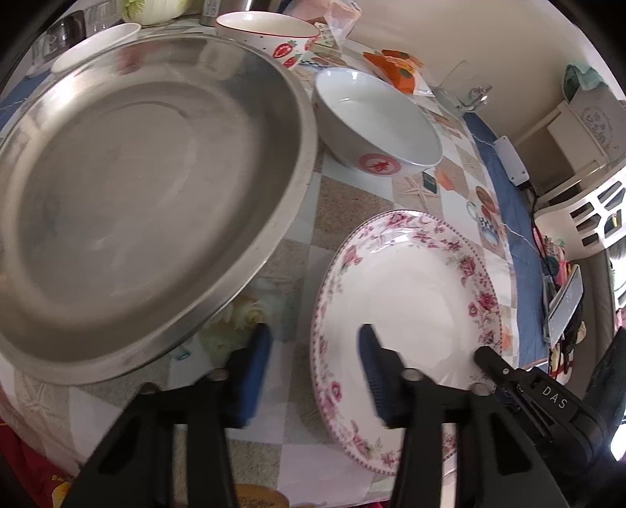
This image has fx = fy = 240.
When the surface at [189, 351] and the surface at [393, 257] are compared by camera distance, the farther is the surface at [393, 257].
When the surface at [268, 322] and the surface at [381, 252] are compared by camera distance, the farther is the surface at [381, 252].
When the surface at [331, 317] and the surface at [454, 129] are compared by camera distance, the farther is the surface at [454, 129].
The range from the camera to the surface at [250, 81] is 12 cm.
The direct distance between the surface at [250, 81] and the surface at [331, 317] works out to 16 cm.
